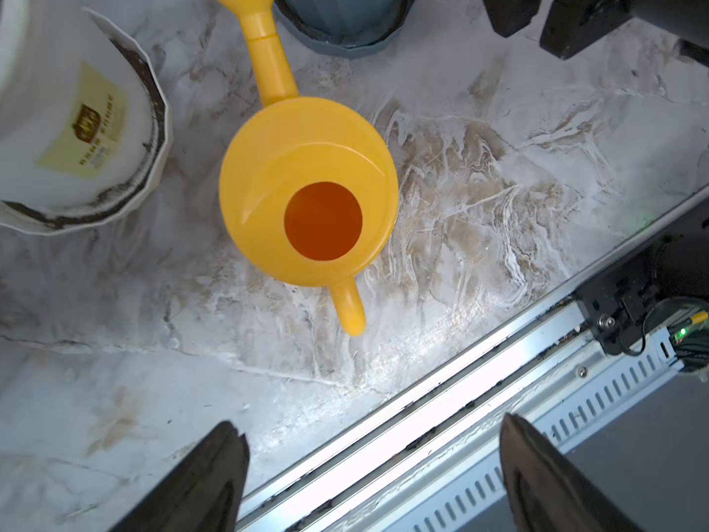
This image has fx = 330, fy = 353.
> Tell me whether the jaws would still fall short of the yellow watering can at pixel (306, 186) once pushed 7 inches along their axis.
no
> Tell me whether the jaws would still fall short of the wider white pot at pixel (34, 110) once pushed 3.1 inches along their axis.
yes
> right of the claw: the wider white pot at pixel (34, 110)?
no
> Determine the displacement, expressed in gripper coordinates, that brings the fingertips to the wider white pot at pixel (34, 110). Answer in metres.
Using the gripper's own axes, the move from the fingertips to the wider white pot at pixel (34, 110) is 0.164 metres to the left, 0.073 metres up and 0.109 metres forward.
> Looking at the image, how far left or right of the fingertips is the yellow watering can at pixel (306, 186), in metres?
Laterally, the yellow watering can at pixel (306, 186) lies away from the gripper tips by 0.034 metres to the left.
